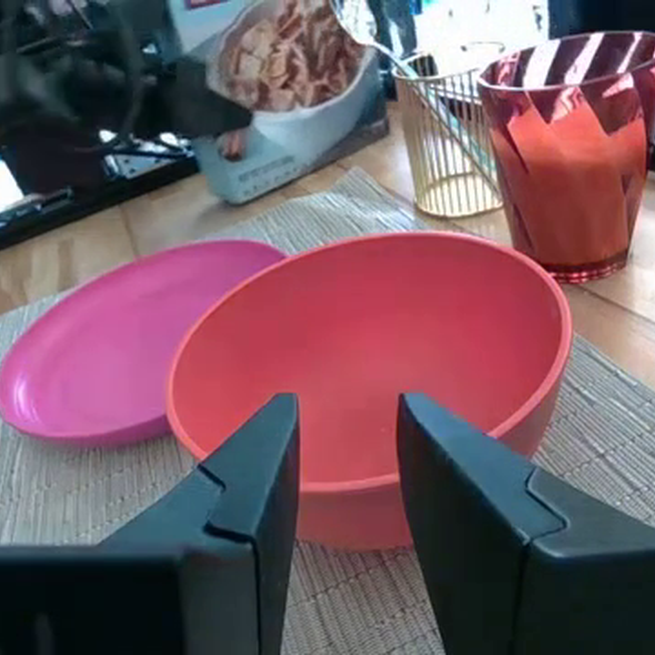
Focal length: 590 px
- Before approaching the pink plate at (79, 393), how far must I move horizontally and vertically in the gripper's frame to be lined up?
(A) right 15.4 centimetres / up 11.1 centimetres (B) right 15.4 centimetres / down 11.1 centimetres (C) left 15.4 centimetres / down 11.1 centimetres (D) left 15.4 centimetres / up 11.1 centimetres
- (C) left 15.4 centimetres / down 11.1 centimetres
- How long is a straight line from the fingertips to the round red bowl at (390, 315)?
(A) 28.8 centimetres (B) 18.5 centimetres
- (B) 18.5 centimetres
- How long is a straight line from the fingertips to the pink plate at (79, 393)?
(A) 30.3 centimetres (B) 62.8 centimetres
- (A) 30.3 centimetres
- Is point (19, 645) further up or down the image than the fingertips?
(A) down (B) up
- (A) down
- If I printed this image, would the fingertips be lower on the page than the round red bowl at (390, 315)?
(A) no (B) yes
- (B) yes
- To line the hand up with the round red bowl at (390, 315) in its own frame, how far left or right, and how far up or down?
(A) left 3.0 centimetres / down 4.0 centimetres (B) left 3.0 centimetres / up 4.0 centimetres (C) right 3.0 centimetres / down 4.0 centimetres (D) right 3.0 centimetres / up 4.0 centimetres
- (C) right 3.0 centimetres / down 4.0 centimetres
